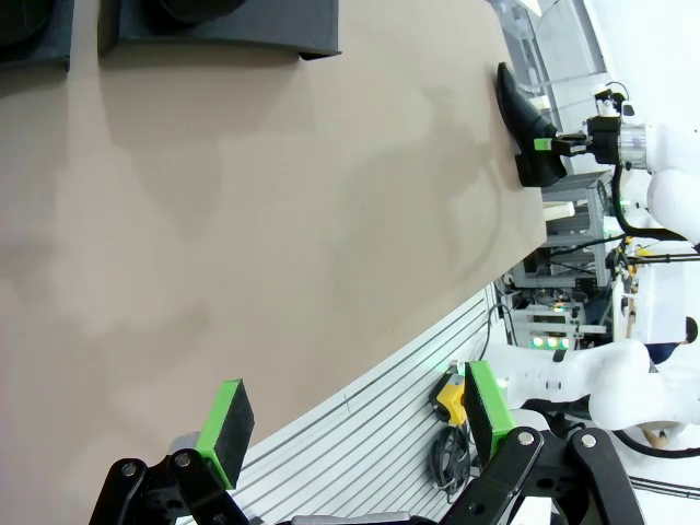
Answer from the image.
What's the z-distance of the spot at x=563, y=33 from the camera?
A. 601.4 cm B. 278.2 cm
B. 278.2 cm
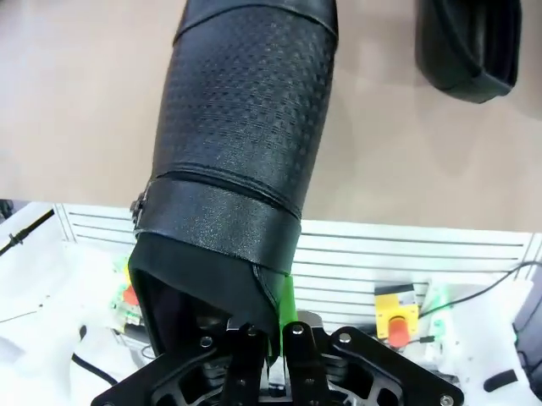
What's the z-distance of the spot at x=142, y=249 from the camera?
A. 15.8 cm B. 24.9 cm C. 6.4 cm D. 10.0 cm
D. 10.0 cm
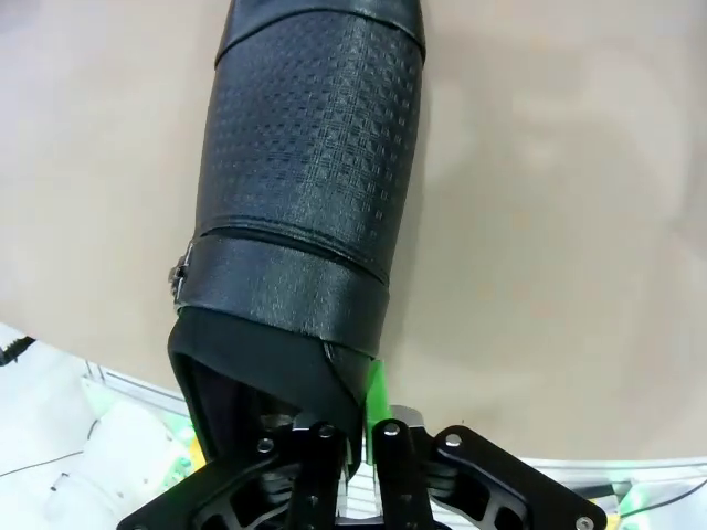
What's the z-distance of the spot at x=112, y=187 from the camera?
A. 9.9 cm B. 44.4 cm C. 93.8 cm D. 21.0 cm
D. 21.0 cm
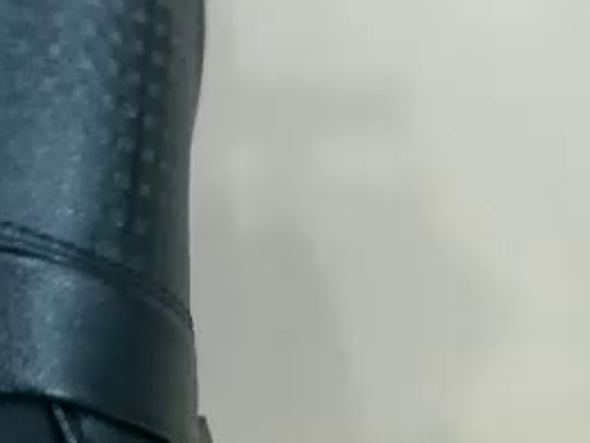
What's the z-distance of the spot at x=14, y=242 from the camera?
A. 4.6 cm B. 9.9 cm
B. 9.9 cm
